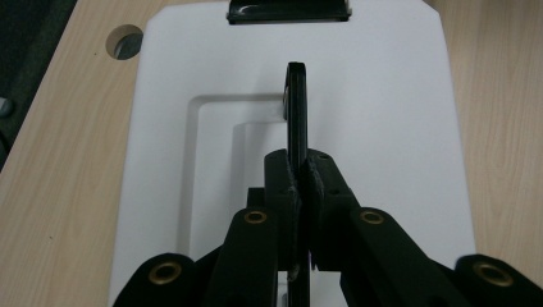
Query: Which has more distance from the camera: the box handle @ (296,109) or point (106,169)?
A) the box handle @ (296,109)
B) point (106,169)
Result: B
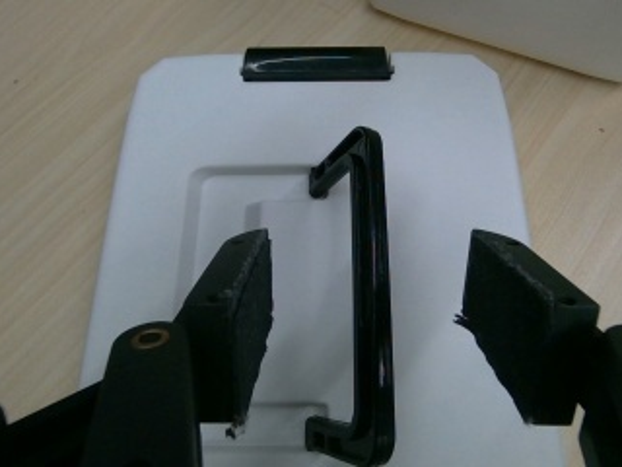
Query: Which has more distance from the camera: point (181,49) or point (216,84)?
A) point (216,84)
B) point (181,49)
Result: B
